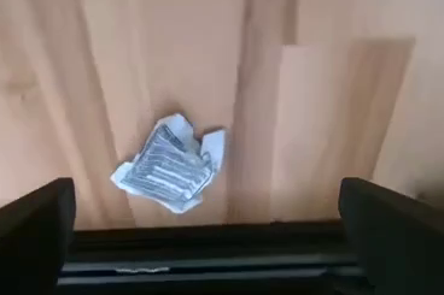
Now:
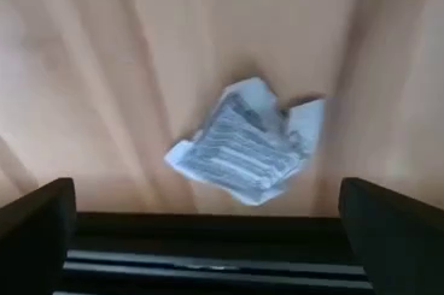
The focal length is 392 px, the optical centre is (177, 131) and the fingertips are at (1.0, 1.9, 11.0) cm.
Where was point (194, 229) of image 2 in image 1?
[132, 240]
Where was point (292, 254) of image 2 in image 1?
[215, 253]
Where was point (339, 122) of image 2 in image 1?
[237, 146]
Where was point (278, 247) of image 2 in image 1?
[199, 247]
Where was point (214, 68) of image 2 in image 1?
[149, 106]
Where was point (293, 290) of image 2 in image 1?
[216, 287]
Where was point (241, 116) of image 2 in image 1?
[169, 141]
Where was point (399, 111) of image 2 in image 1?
[275, 138]
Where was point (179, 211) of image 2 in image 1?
[119, 226]
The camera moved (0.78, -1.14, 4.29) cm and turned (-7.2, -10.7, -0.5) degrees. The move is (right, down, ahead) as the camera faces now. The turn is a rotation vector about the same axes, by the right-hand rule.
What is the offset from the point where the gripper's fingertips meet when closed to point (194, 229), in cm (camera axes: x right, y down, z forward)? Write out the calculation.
In image 1: (132, 240)
Lens distortion: small
Without the rotation = (132, 240) rotated by (7.2, 10.7, 0.5) degrees = (205, 188)
Disparity in y = 188 - 229 = -41 px
Pixels from centre = 188 - 131 = 57 px
Depth = (focal length * move down - pixels from centre * move ahead) / disparity = (392 * (-1.14) - 57 * 4.29) / (-41) = (-446.88 - 244.53) / (-41) = -691.41 / (-41) = 16.9 cm
Right of the camera = (x - centre x) * depth / focal length = (194 - 177) * 16.9 / 392 = 0.7 cm
Down from the camera = (y - centre y) * depth / focal length = (229 - 131) * 16.9 / 392 = 4.2 cm
From the fingertips = (right, down, depth) - fingertips = (0.7, 4.2, 16.9) - (1.0, 1.9, 11.0) = (-0.3, 2.3, 5.9) cm
Between the fingers? no
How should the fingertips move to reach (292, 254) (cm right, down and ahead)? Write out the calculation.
In image 1: (215, 253)
Lens distortion: small
Without the rotation = (215, 253) rotated by (7.2, 10.7, 0.5) degrees = (288, 205)
Disparity in y = 205 - 254 = -49 px
Pixels from centre = 205 - 131 = 74 px
Depth = (focal length * move down - pixels from centre * move ahead) / disparity = (392 * (-1.14) - 74 * 4.29) / (-49) = (-446.88 - 317.46) / (-49) = -764.34 / (-49) = 15.6 cm
Right of the camera = (x - centre x) * depth / focal length = (292 - 177) * 15.6 / 392 = 4.6 cm
Down from the camera = (y - centre y) * depth / focal length = (254 - 131) * 15.6 / 392 = 4.9 cm
From the fingertips = (right, down, depth) - fingertips = (4.6, 4.9, 15.6) - (1.0, 1.9, 11.0) = (3.6, 3.0, 4.6) cm
Between the fingers? no
